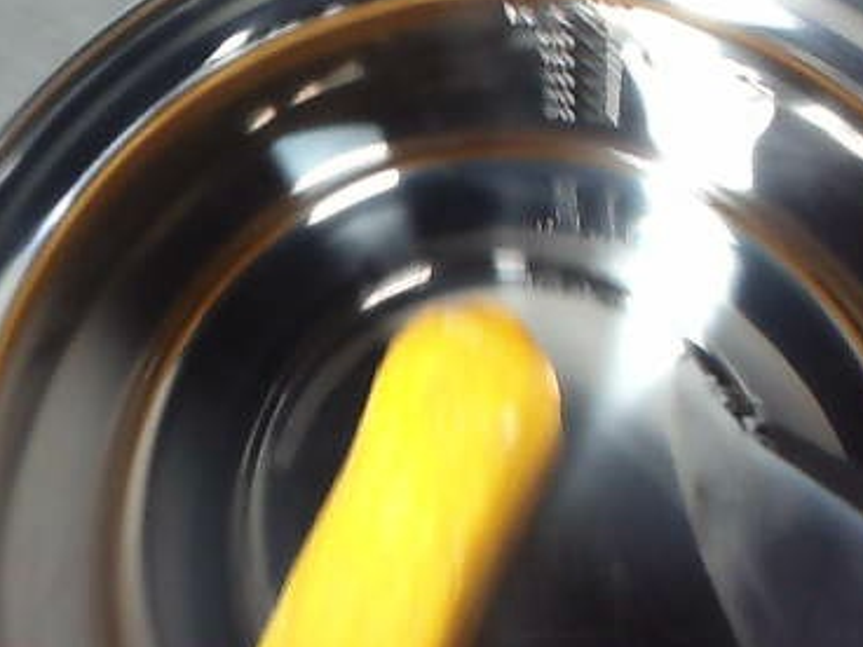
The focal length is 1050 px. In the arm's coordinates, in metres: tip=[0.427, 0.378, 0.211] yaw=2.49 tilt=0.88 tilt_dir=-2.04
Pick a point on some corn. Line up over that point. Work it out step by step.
Corn: at (409, 530)
Where the gripper would land: (406, 549)
Gap right in the image ≈ 0.000 m
Gap up in the image ≈ 0.004 m
Image right, in the arm's axes = (cos(yaw), sin(yaw)) = (cos(2.49), sin(2.49)) = (-0.795, 0.606)
Image up, in the arm's axes = (-sin(yaw), cos(yaw)) = (-0.606, -0.795)
Move = gap right × image right + gap up × image up = 0.000 × (-0.795, 0.606) + 0.004 × (-0.606, -0.795) = (-0.002, -0.003) m
Goal = tip + move = (0.427, 0.378) + (-0.002, -0.003) = (0.425, 0.375) m
Length of the move = √((-0.002)² + (-0.003)²) = 0.004 m
Lined up already (within 0.02 m)? 0.004 < 0.02, so yes
